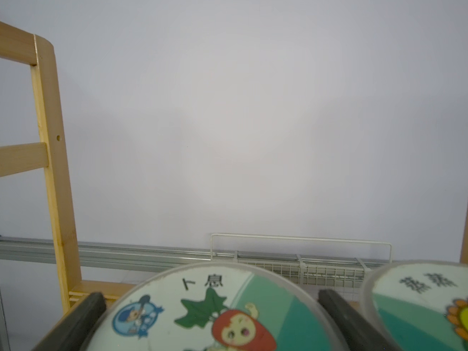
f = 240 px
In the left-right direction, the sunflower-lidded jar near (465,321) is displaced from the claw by 3.2 in to the right.
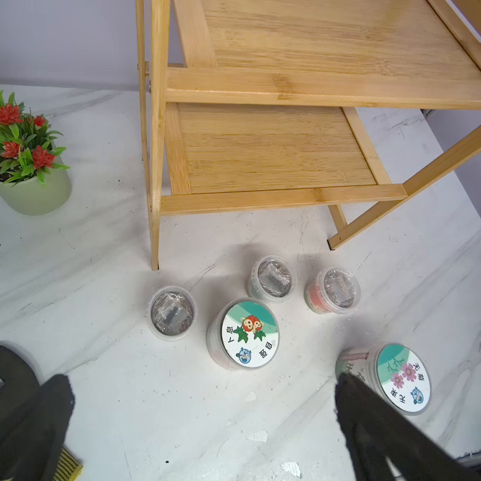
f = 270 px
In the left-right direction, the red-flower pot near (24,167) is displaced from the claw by 9.3 in to the left.
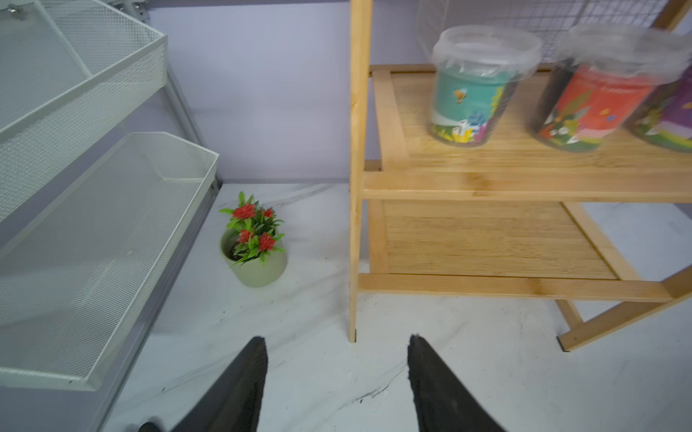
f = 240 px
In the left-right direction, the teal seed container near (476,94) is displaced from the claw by 3.8 in to the right.
